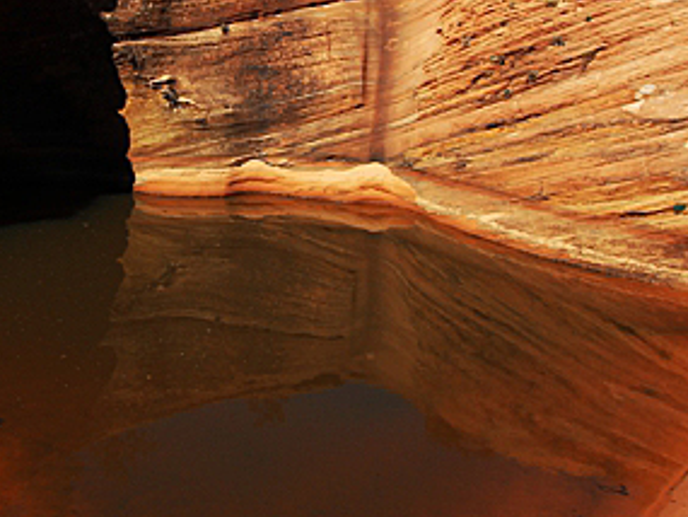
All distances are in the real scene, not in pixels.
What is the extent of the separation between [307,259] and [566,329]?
4.25 meters

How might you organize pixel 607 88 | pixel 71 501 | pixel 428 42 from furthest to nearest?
pixel 428 42 > pixel 607 88 > pixel 71 501

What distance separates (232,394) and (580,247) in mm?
7193

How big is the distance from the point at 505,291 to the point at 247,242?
4.59m

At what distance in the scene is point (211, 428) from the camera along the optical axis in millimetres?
6997

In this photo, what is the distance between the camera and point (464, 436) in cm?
751

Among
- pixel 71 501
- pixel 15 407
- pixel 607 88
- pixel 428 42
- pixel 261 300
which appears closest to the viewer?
pixel 71 501

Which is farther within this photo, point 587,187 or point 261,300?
point 587,187

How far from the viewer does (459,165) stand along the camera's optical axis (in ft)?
48.5

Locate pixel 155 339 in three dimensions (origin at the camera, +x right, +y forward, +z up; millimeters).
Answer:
(-2508, 8841, -1010)

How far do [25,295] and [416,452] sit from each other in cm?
599

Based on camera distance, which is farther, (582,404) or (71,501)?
(582,404)

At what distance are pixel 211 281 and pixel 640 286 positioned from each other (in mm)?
6405

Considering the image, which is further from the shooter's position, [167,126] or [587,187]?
[167,126]

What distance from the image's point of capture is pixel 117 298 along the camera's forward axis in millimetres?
10077

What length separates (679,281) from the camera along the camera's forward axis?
1176 cm

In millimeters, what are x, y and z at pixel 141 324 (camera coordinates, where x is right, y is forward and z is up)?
(-2829, 9233, -875)

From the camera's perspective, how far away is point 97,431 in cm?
663

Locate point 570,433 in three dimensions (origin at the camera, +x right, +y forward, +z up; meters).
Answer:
(1.96, 7.71, -1.55)

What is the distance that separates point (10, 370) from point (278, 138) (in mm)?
10232

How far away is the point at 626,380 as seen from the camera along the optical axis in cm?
887

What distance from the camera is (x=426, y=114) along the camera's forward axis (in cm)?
1539

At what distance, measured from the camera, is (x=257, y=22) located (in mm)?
16267
